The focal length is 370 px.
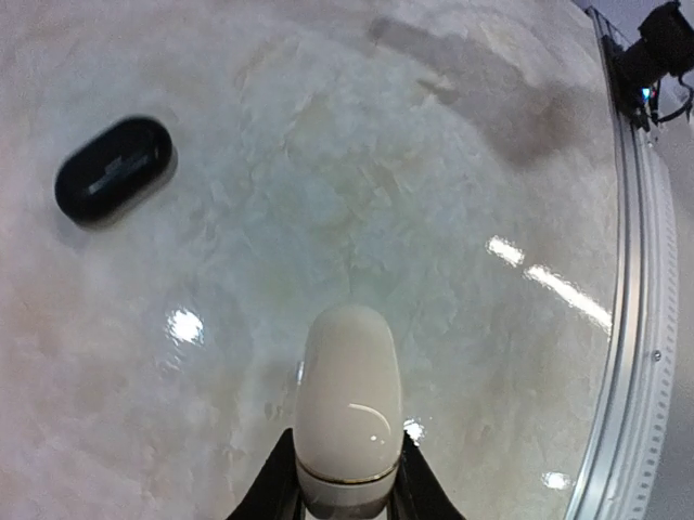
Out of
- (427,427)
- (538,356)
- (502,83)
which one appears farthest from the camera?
(502,83)

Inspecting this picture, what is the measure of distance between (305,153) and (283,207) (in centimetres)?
3.6

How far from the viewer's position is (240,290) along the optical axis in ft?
0.562

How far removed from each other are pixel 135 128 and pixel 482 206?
20.8cm

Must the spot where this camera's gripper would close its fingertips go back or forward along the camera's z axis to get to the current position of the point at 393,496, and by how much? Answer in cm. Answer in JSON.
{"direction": "back", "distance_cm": 2.3}

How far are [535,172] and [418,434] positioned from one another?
0.678 feet

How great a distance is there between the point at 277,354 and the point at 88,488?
120mm

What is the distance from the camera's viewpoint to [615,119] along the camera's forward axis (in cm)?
33.4

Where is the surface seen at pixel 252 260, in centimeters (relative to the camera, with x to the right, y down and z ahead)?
(-4.5, 0.3, 17.7)

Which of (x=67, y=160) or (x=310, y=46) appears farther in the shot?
(x=310, y=46)

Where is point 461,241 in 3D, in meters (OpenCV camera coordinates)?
(0.071, -0.008, 0.215)

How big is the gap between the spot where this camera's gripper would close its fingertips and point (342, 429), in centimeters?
3.6

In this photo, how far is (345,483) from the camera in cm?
5.8

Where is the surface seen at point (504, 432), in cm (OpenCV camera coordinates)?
(9.5, 10.5, 18.7)

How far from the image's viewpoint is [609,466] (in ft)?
0.663

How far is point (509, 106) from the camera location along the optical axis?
26.8cm

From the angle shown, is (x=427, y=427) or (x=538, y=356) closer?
(x=427, y=427)

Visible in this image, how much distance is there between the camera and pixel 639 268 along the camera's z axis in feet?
0.880

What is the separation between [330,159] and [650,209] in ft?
1.158

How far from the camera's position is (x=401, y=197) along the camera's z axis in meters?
0.211

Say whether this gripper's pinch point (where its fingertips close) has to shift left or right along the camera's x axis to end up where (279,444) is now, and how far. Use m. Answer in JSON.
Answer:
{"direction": "left", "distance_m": 0.017}

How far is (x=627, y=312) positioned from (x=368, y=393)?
29.7cm

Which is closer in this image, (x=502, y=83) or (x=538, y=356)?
(x=538, y=356)

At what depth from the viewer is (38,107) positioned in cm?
16.2

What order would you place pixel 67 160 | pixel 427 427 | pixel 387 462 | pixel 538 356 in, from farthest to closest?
pixel 538 356 > pixel 427 427 > pixel 67 160 > pixel 387 462

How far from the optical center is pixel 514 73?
0.945 ft

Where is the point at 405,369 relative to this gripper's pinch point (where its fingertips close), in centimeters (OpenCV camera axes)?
(3.1, 0.7, 9.0)
